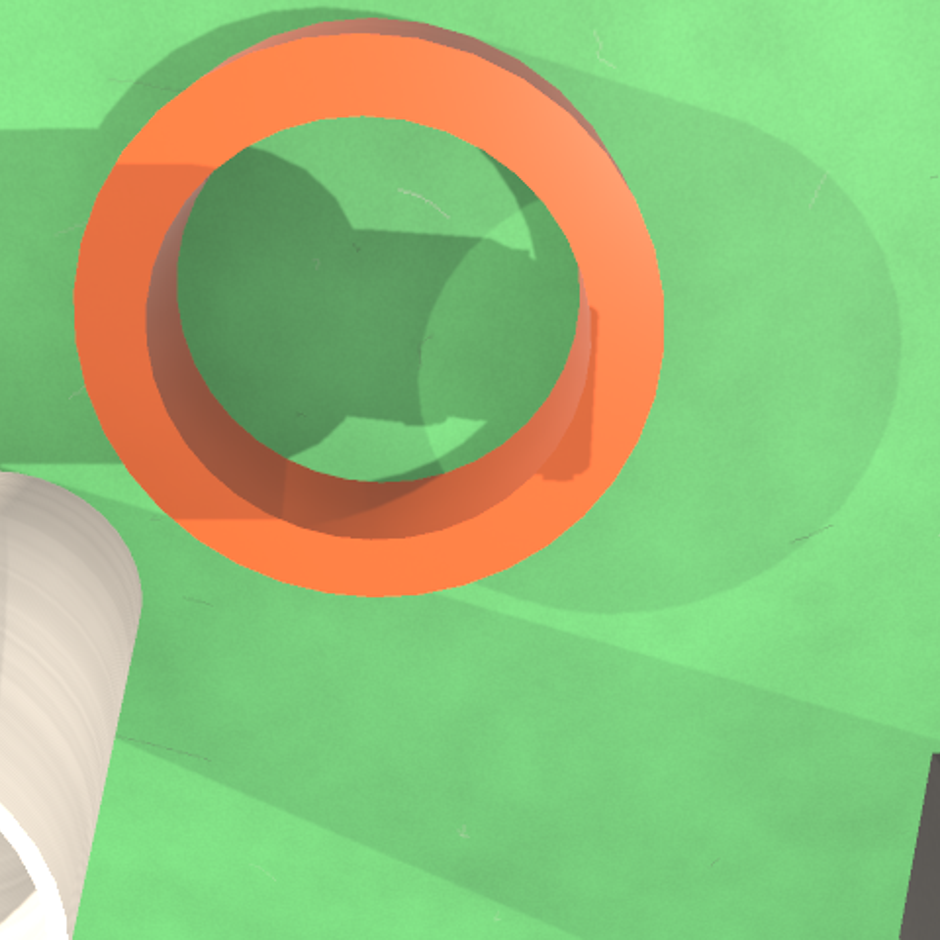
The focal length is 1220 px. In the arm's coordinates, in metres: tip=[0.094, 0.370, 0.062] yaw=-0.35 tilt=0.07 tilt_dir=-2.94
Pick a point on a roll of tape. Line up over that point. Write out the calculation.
Roll of tape: at (288, 496)
Where the gripper would land: (445, 373)
Offset right in the picture ≈ -0.029 m
Offset up in the picture ≈ -0.019 m
Picture right, in the arm's axes = (cos(yaw), sin(yaw)) = (cos(-0.35), sin(-0.35)) = (0.939, -0.343)
Picture up, in the arm's axes = (-sin(yaw), cos(yaw)) = (0.343, 0.939)
Move = offset right × picture right + offset up × picture up = -0.029 × (0.939, -0.343) + (-0.019) × (0.343, 0.939) = (-0.034, -0.008) m
Target = tip + move = (0.094, 0.370) + (-0.034, -0.008) = (0.060, 0.362) m
Distance to move = √((-0.034)² + (-0.008)²) = 0.035 m
Lined up before the move (within 0.02 m)? 0.035 ≥ 0.02, so no
